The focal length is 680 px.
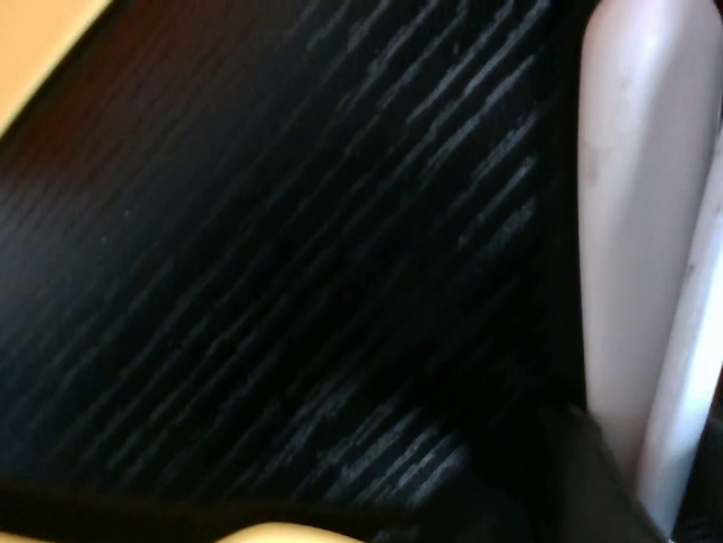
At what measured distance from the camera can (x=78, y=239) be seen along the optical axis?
0.12 metres

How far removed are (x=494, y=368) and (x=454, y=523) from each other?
2.9 centimetres

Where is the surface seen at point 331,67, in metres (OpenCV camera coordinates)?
(-0.004, -0.034, 0.110)

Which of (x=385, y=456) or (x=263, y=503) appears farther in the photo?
(x=263, y=503)

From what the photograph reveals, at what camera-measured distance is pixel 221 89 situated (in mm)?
110

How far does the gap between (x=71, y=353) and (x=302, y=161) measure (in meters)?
0.05

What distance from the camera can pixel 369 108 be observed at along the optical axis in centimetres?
11.1

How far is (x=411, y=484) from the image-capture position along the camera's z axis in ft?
0.27

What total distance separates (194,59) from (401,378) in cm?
6.3

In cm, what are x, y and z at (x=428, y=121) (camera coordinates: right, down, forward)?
(1.2, -2.6, 11.1)

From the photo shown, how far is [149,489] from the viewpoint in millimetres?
122

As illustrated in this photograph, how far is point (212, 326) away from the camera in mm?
117

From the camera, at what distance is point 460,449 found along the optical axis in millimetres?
120

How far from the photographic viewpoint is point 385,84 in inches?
4.33

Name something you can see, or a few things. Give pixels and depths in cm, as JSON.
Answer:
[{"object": "pale handle", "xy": [637, 226], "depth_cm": 11.0}]

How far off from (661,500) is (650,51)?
71 millimetres
